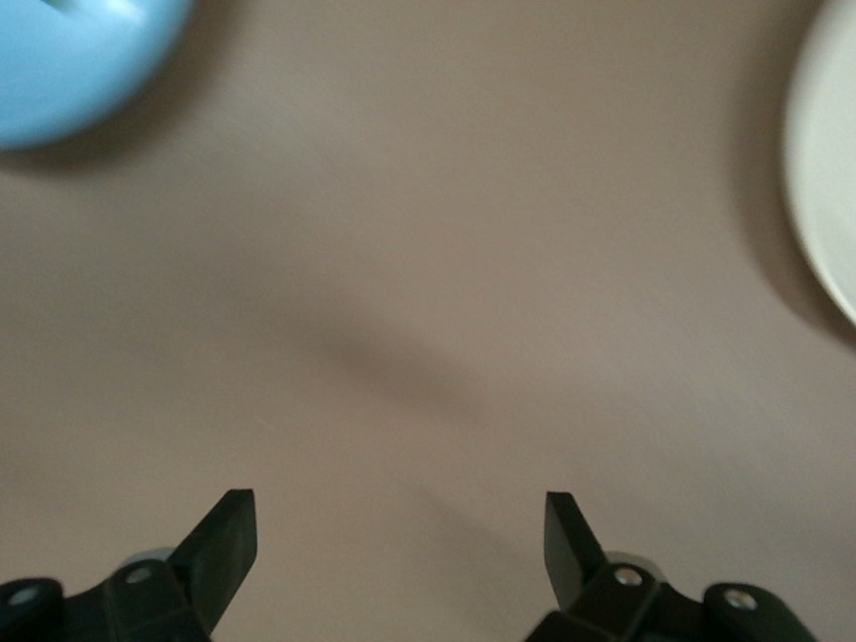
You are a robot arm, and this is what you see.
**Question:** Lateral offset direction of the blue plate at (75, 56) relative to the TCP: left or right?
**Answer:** left

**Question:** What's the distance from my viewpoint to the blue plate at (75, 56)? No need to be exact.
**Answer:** 9 in

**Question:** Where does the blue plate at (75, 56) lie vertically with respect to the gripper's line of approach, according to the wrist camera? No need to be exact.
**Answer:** 7 in up

